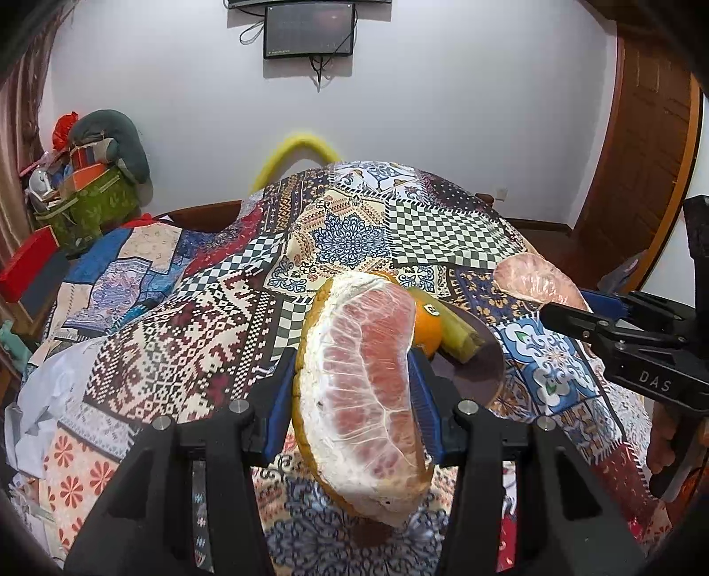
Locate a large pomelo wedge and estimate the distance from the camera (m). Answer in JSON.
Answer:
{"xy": [364, 377], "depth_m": 0.098}

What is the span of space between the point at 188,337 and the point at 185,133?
1.336 metres

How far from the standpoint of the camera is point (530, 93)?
106.3cm

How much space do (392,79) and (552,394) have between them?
4.543ft

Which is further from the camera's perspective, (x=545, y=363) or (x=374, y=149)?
(x=374, y=149)

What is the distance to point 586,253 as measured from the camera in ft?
4.995

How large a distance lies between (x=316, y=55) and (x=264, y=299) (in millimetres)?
1180

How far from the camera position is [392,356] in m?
0.108

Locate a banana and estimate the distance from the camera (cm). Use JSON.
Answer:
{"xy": [456, 336], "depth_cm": 24.0}

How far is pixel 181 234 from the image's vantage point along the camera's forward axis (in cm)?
71.6

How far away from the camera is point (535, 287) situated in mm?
155

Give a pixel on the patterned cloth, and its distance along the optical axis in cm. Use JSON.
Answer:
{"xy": [186, 346], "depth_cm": 23.4}

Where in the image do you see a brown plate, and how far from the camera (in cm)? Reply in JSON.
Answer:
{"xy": [480, 377], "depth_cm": 22.6}

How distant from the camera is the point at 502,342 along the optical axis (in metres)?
0.264

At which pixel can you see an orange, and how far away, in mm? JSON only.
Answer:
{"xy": [427, 332], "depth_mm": 228}

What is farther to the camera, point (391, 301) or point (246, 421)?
point (391, 301)

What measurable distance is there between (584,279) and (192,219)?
220.0cm

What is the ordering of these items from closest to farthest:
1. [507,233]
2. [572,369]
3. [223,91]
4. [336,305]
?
[336,305]
[572,369]
[507,233]
[223,91]

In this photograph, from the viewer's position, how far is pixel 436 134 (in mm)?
1258

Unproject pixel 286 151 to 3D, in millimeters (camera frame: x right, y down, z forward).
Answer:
(-340, -661, 1202)

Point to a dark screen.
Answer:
(309, 29)

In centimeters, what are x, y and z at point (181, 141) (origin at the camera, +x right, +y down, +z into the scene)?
(-89.9, -74.3, 104.6)

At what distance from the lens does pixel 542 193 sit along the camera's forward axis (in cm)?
157.9
